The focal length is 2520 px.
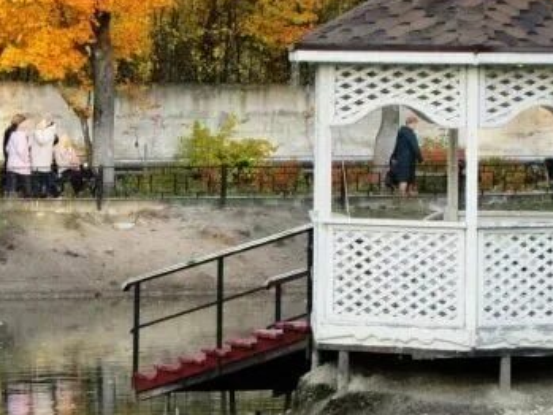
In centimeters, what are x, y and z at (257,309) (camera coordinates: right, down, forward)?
(-30, 161, 3980)

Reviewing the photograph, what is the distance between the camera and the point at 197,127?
175ft

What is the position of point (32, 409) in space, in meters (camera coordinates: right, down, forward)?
(-2.73, 2.26, 28.19)

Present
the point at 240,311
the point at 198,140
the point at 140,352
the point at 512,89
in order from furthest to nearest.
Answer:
the point at 198,140, the point at 240,311, the point at 140,352, the point at 512,89

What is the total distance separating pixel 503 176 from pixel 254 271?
727 cm

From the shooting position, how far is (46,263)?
42555mm

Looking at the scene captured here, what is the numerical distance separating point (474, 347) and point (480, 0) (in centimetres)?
326

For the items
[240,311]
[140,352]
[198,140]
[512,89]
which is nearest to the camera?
[512,89]

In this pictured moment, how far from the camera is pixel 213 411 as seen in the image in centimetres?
2798

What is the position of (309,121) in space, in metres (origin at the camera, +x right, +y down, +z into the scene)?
(0.76, -1.99, 58.21)

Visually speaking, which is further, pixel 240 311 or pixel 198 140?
pixel 198 140

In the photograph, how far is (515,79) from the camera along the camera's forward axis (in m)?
23.1

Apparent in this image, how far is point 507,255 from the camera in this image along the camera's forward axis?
22982 millimetres

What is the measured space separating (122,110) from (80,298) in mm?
15960

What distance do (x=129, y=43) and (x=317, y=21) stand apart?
33.4ft

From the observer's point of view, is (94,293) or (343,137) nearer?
(94,293)

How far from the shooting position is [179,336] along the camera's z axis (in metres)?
36.0

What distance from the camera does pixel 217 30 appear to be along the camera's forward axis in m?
61.0

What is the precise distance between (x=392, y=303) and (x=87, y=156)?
30432 mm

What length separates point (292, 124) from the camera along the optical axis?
5863 cm

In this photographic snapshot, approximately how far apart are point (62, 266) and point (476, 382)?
20198 millimetres

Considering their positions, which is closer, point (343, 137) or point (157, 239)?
point (157, 239)

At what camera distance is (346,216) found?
79.8ft
